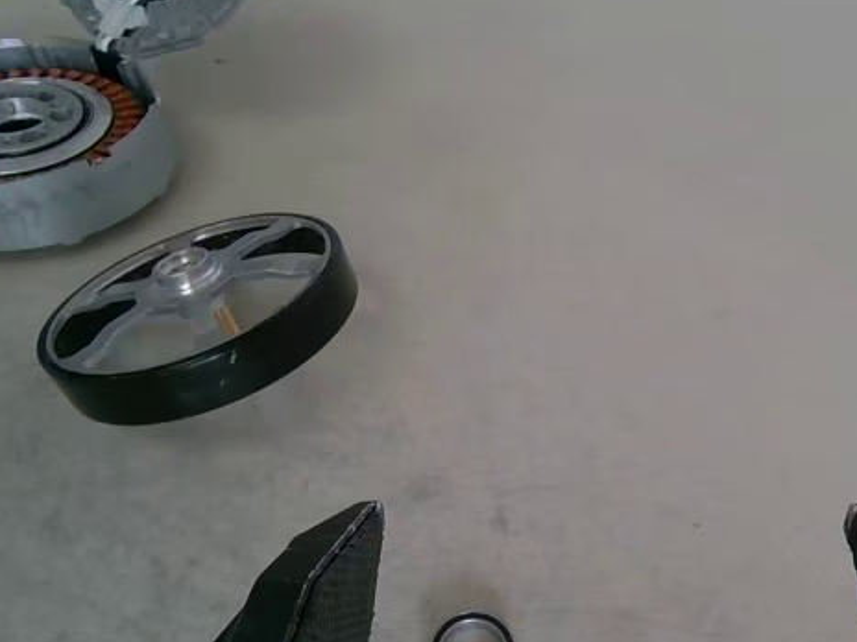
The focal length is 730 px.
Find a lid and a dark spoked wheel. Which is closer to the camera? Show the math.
Lid: pixel (135, 17), depth: about 25.2 cm
Dark spoked wheel: pixel (205, 316), depth: about 18.8 cm
Comparison: 18.8 < 25.2
Answer: dark spoked wheel
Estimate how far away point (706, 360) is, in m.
0.217
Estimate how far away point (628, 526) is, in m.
0.179
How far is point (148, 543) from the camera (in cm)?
16.8
